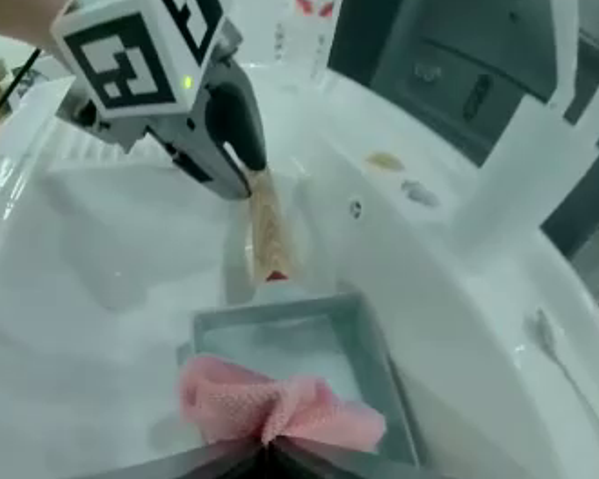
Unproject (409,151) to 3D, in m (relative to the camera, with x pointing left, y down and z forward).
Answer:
(-0.124, -0.103, 0.309)

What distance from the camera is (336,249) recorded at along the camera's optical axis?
30.2 cm

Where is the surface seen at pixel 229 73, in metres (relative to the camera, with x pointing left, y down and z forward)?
(0.054, -0.138, 0.213)

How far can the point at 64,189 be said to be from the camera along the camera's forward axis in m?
0.22

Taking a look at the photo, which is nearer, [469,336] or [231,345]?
[469,336]

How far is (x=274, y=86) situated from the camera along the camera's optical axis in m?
0.41

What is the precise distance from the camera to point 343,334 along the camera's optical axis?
262 mm

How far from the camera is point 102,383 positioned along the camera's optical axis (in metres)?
0.19

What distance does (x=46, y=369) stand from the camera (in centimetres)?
17.0

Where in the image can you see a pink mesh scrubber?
(278,396)

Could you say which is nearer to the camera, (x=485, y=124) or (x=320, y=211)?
(x=320, y=211)

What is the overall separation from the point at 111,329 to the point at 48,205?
14.2cm

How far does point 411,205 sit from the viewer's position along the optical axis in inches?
9.29

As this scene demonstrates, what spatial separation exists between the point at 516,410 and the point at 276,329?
8.04 inches

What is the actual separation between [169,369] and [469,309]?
256 millimetres

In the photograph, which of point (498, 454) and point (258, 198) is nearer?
point (498, 454)

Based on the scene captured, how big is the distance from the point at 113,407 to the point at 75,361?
0.193ft

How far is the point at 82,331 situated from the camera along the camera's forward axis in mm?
208
